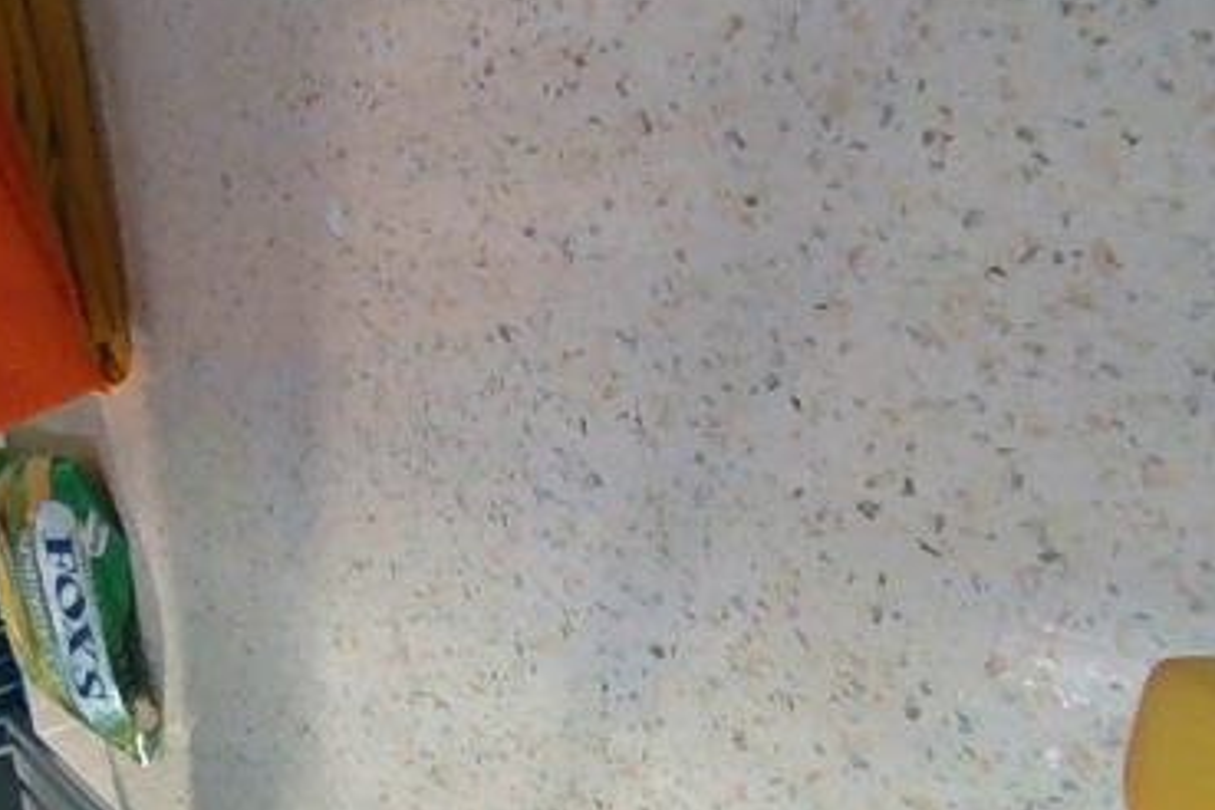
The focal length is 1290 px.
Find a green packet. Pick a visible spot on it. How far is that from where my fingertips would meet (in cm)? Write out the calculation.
Where the fingertips would meet: at (508, 729), depth ≈ 9.3 cm
Green packet: at (47, 518), depth ≈ 55.0 cm
Ahead = object depth - fingertip depth = 55.0 - 9.3 = 45.7 cm
Right of the fingertips ≈ -19.0 cm
Down from the fingertips ≈ 8.0 cm
Straight-line distance = √(ahead² + right² + down²) = √(45.7² + (-19.0)² + 8.0²) = 50.1 cm
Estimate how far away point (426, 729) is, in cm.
35.1
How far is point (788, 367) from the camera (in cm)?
22.0
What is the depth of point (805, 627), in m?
0.229
